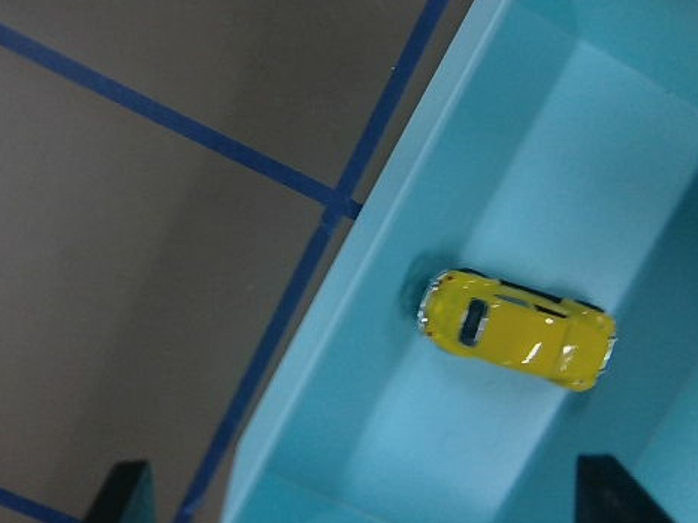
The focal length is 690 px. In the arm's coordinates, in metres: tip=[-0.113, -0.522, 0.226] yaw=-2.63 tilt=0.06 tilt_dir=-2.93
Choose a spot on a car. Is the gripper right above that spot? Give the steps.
Car: at (511, 326)
Going straight down, the gripper lands at: (305, 278)
Offset right in the image ≈ 0.107 m
Offset up in the image ≈ -0.021 m
Image right, in the arm's axes = (cos(yaw), sin(yaw)) = (cos(-2.63), sin(-2.63)) = (-0.872, -0.490)
Image up, in the arm's axes = (-sin(yaw), cos(yaw)) = (0.490, -0.872)
Move = offset right · image right + offset up · image up = 0.107 · (-0.872, -0.490) + (-0.021) · (0.490, -0.872) = (-0.104, -0.034) m
Goal = tip + move = (-0.113, -0.522) + (-0.104, -0.034) = (-0.217, -0.556) m
Distance to move = √((-0.104)² + (-0.034)²) = 0.109 m
Lined up (within 0.02 m)? 0.109 ≥ 0.02, so no
